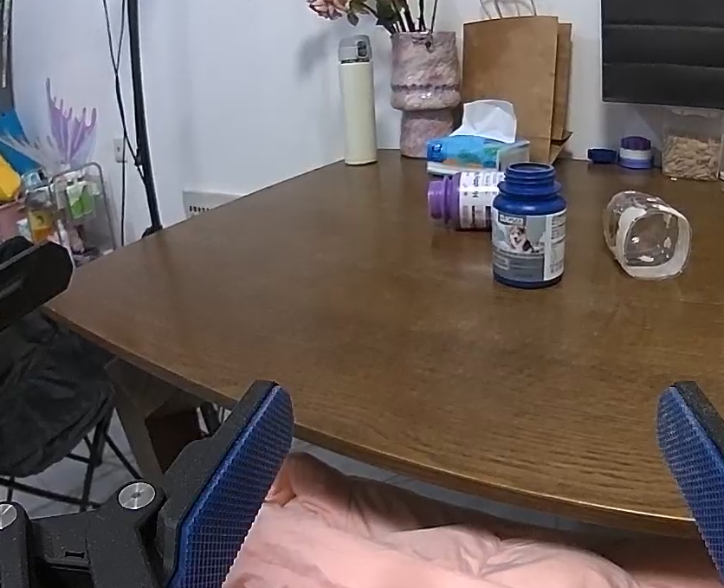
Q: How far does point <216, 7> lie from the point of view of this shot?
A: ~125 centimetres
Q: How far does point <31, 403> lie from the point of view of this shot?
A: ~97 centimetres
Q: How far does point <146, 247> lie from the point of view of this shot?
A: ~63 centimetres
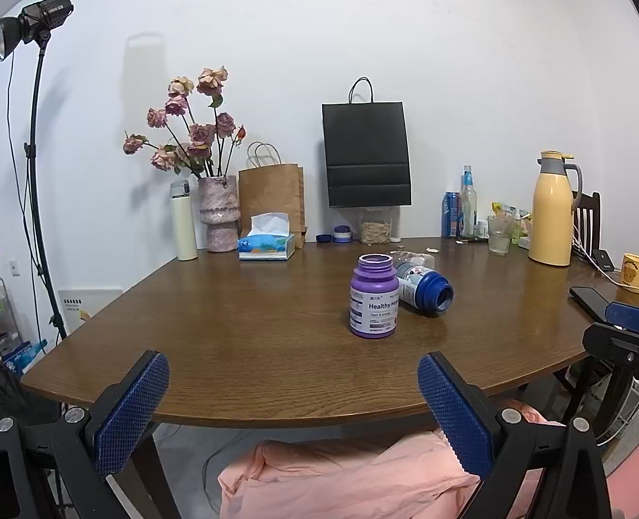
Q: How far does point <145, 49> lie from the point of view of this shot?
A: ~77 centimetres
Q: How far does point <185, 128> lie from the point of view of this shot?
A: ~87 centimetres
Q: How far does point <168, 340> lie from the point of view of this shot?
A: ~36 centimetres
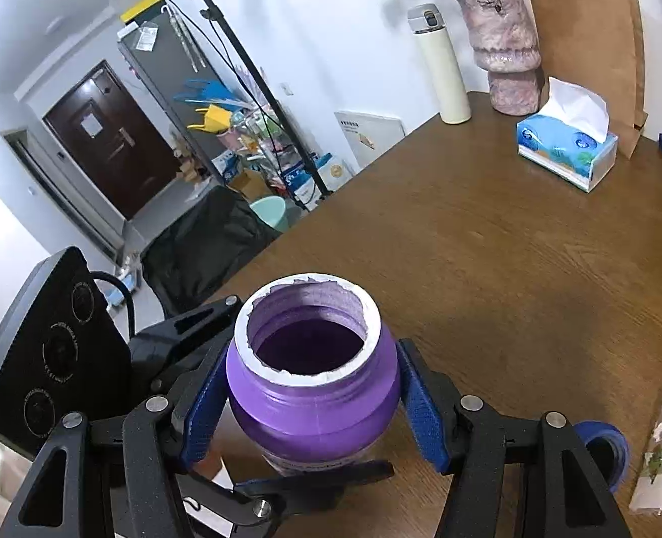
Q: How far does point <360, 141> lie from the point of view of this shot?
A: ~125 centimetres
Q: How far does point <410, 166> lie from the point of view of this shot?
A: ~48 centimetres
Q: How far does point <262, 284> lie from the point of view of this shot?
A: ~44 centimetres
